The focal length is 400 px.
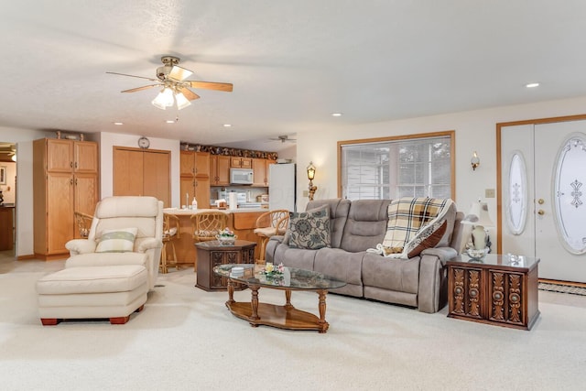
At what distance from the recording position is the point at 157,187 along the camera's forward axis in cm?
781

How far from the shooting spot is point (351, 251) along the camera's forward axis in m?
4.49

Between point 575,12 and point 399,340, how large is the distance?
2.47 metres

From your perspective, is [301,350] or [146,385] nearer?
[146,385]

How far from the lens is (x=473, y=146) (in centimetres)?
544

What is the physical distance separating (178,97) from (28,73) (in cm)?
147

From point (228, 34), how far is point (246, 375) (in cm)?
228

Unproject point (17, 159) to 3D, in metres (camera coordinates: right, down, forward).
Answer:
(-4.76, -0.62, 6.84)

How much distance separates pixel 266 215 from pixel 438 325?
3.54 meters

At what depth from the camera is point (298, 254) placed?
441 cm

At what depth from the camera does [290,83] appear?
4082 millimetres

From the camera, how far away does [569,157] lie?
4.80 meters

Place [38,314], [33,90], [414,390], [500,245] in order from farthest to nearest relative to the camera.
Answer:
1. [500,245]
2. [33,90]
3. [38,314]
4. [414,390]

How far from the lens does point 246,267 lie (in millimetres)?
3725

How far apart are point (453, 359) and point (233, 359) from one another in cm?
142

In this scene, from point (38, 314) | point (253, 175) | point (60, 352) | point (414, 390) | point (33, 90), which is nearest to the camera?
point (414, 390)

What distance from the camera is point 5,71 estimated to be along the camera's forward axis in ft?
11.9

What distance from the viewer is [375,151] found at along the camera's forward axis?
6.47 m

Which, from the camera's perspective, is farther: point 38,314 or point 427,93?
point 427,93

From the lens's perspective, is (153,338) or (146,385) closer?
(146,385)

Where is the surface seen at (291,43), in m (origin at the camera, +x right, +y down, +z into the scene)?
(-0.01, -1.15, 3.00)

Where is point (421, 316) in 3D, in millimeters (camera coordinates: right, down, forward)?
(1127, 1059, 3467)

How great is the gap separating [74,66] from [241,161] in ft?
20.4
